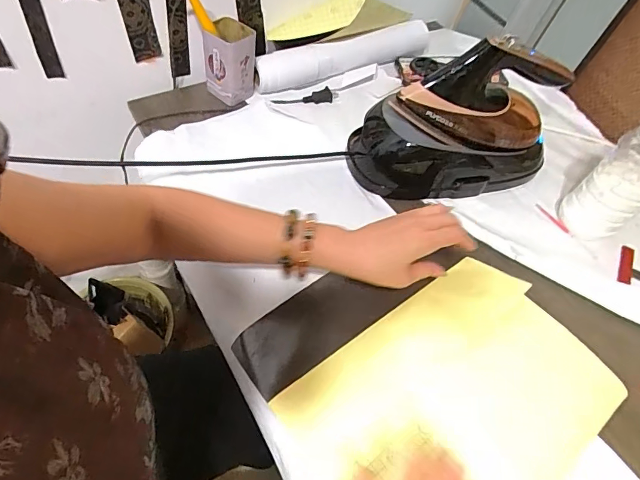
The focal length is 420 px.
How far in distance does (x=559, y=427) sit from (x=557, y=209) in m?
0.336

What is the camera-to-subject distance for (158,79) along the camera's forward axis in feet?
2.341

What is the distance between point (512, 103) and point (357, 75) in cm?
29.6

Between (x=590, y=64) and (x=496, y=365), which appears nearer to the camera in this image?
(x=496, y=365)

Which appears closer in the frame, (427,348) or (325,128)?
(427,348)

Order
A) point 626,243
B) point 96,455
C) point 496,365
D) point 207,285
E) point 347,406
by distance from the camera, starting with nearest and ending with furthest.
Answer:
point 96,455
point 347,406
point 496,365
point 207,285
point 626,243

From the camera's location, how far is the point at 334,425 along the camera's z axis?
0.425 m

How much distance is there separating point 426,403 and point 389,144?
34.9 cm

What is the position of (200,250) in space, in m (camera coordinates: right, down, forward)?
(-0.133, 0.011, 0.453)

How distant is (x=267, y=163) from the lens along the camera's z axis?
0.651m

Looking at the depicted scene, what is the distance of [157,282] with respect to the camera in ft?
3.362

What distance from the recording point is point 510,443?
45.0cm

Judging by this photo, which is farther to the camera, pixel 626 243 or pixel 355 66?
pixel 355 66

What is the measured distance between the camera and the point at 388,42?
820 mm

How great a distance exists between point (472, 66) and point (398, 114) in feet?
0.339

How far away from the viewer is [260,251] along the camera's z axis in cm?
45.4

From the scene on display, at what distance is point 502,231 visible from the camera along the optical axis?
2.099 feet

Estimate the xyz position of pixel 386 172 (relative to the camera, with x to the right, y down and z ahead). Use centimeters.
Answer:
(9.6, -10.3, 65.3)

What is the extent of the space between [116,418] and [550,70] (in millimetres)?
659

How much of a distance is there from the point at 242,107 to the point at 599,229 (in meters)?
0.569

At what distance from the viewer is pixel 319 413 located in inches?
17.39

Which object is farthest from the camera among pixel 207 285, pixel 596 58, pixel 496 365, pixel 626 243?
pixel 596 58

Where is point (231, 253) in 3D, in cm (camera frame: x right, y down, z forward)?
(-9.9, 1.5, 45.7)
